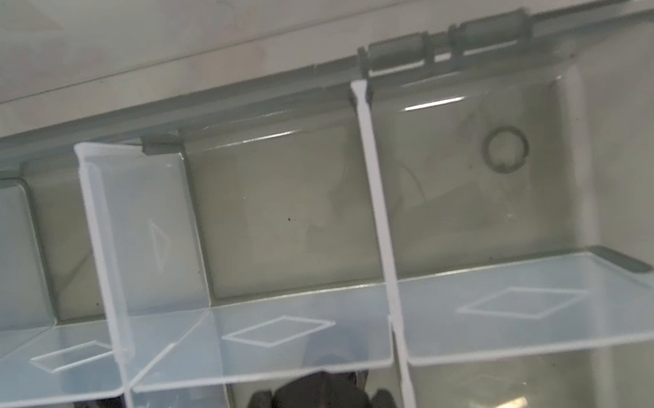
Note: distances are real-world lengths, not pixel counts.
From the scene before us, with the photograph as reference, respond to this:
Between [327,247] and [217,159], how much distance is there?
0.175ft

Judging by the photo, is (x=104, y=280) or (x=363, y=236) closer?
(x=104, y=280)

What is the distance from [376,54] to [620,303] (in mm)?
85

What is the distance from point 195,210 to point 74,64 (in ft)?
0.241

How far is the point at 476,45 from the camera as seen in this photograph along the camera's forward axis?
96mm

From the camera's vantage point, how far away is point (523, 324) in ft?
0.326

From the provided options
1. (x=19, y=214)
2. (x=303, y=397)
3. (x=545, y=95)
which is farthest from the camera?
(x=19, y=214)

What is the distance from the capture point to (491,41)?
9.5 centimetres

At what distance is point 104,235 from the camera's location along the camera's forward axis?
0.103 m

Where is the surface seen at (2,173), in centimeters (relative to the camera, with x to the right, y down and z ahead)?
(-12.8, -1.1, 14.9)

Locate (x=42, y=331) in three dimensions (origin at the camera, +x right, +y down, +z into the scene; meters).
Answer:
(-0.120, 0.050, 0.161)

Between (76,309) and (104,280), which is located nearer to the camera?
(104,280)

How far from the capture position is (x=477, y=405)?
0.488 feet

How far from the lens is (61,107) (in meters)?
0.156

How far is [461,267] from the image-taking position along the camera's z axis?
0.473 feet

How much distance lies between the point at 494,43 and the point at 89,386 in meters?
0.139

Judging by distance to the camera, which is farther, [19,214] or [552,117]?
[19,214]

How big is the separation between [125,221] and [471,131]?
11.7 centimetres

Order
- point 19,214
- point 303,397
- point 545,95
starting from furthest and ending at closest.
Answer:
point 19,214, point 545,95, point 303,397

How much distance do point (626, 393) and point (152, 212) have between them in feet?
0.547

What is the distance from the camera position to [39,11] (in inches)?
5.99

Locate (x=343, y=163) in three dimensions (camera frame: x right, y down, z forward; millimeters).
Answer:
(6, -14, 145)

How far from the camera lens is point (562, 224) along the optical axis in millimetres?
139
